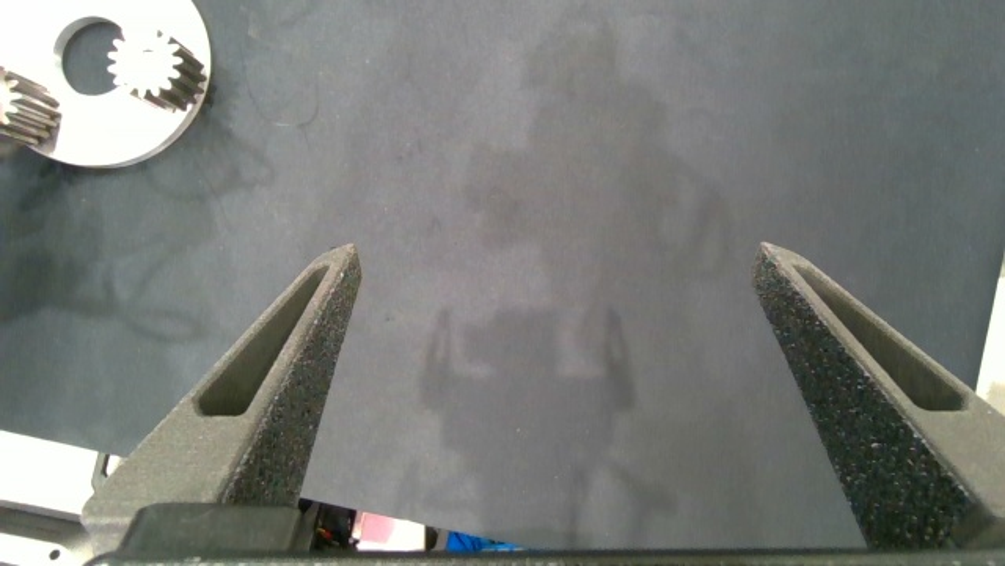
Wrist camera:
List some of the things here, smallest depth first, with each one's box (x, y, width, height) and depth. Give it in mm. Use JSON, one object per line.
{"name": "silver metal gear", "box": [108, 30, 99, 82], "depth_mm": 293}
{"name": "round metal plate", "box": [0, 0, 210, 167], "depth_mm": 320}

